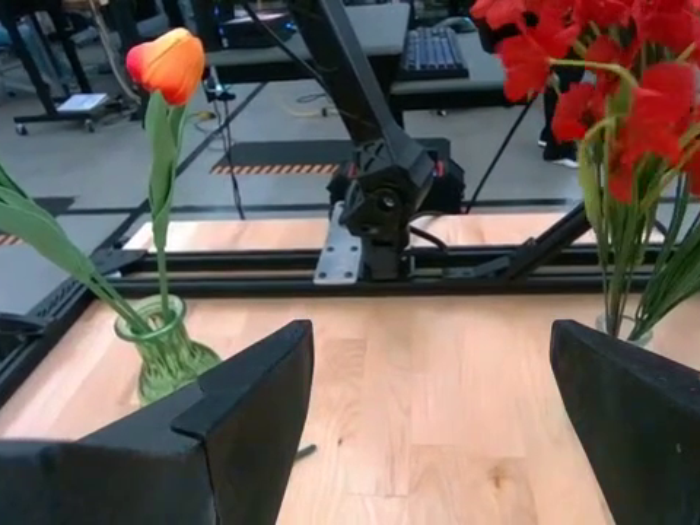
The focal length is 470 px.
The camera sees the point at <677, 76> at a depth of 20 cm.
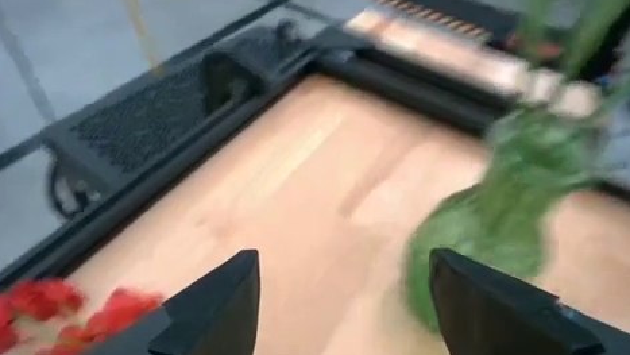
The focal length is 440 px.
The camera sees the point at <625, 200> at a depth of 37 cm.
